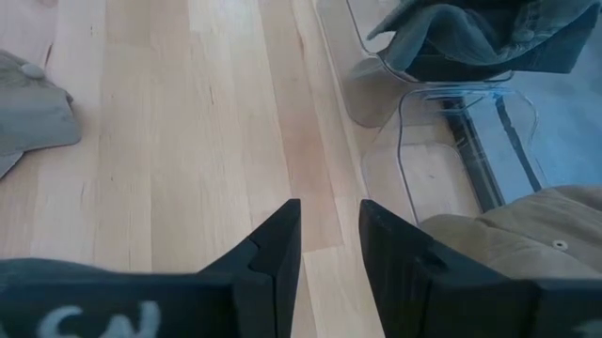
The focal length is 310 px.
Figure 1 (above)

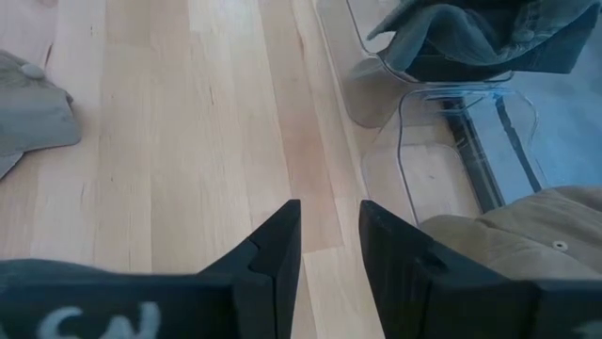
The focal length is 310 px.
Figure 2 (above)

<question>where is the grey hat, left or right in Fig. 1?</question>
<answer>Left</answer>
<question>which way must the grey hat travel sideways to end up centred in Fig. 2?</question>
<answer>Right</answer>
